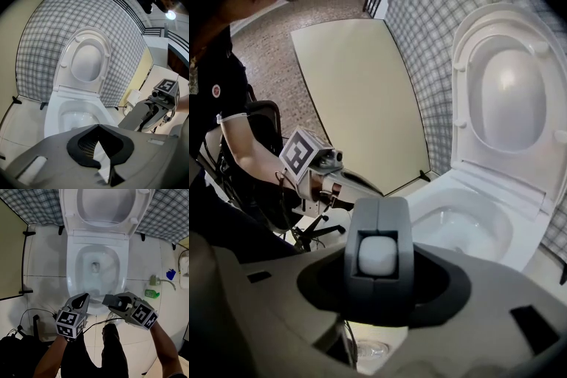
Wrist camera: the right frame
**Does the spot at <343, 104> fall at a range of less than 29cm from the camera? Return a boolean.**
false

